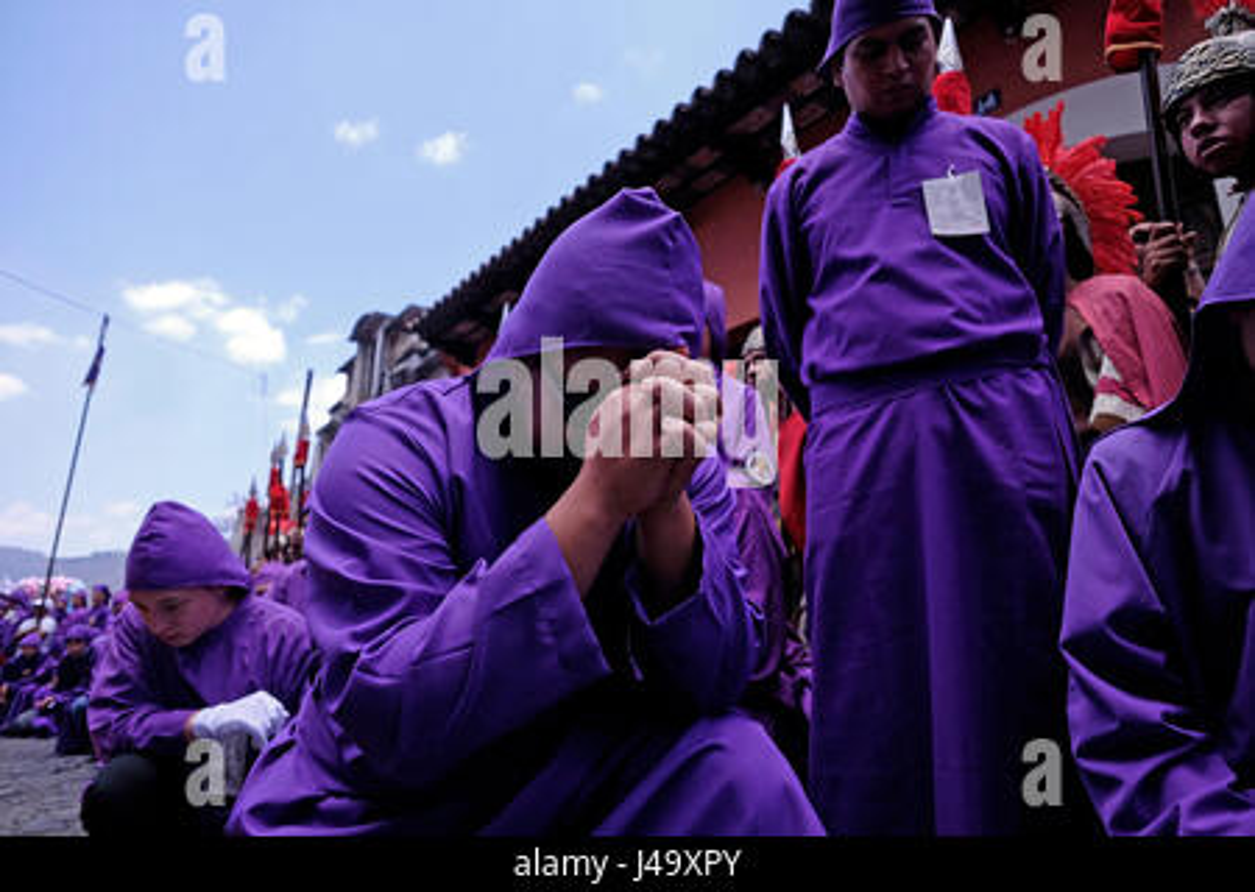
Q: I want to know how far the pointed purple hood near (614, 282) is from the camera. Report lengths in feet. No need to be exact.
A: 4 feet
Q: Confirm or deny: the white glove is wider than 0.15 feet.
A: yes
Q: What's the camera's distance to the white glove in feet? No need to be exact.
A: 7 feet
